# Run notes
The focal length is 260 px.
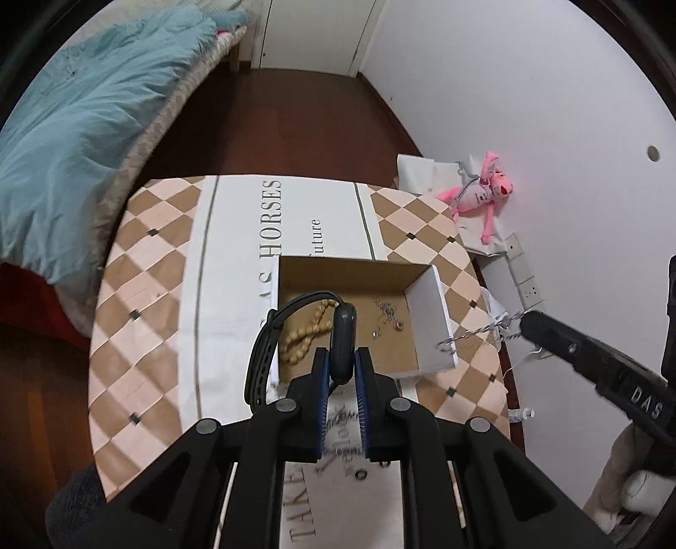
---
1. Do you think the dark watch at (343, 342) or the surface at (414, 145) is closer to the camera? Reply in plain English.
Closer: the dark watch at (343, 342)
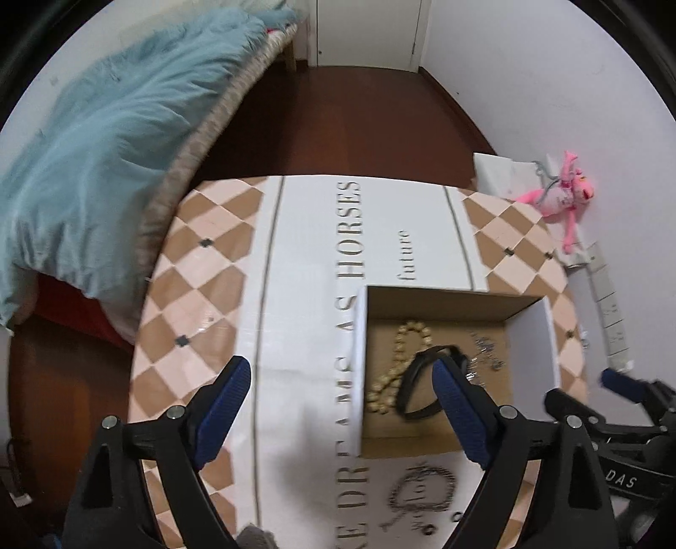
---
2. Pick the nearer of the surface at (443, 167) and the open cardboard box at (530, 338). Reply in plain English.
It looks like the open cardboard box at (530, 338) is nearer.
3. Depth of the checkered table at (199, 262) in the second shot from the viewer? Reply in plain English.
It's 26.7 centimeters away.
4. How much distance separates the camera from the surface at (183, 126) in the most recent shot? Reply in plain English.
I'd say 32.9 centimeters.
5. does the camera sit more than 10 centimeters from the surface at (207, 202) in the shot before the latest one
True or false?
true
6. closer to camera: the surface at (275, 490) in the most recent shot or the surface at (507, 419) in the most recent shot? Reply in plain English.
That's the surface at (507, 419) in the most recent shot.
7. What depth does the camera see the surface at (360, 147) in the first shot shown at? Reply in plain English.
Depth: 122.8 centimeters.
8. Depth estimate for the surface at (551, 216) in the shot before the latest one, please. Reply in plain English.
Looks like 58.8 centimeters.
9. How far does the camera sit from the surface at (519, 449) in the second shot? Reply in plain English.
It's roughly 5.0 centimeters from the lens.
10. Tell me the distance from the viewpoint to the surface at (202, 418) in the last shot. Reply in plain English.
About 6.7 centimeters.
